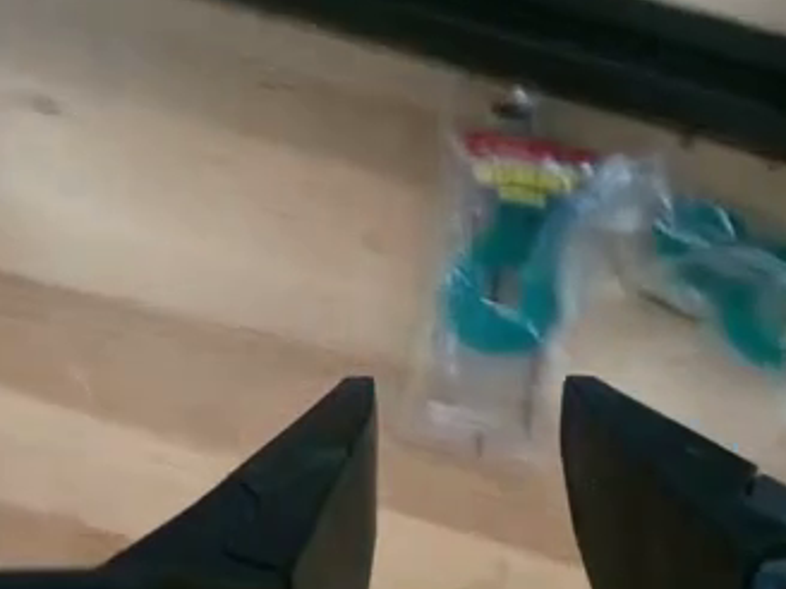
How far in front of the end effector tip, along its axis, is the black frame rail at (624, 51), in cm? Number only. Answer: 5.5
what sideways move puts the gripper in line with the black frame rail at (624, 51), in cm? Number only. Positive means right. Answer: +3.0
